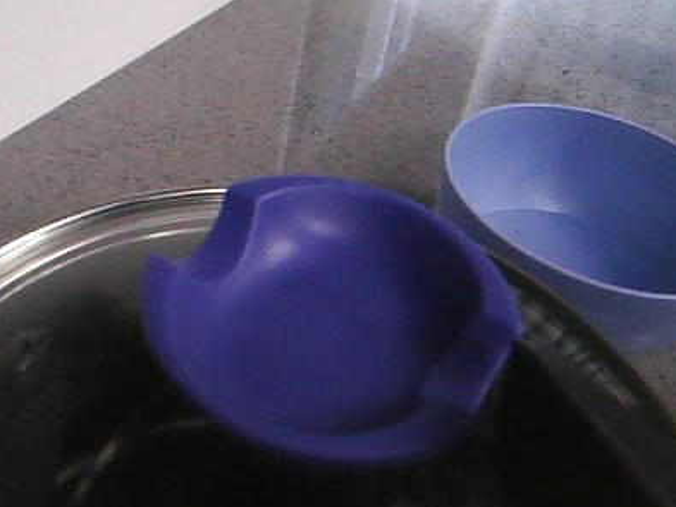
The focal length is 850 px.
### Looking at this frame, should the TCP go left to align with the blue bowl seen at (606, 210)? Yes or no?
No.

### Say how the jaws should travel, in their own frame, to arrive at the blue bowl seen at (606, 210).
6.9 inches right, 4.6 inches down, 12.6 inches forward.

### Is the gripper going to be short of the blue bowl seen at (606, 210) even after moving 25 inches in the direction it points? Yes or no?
No.

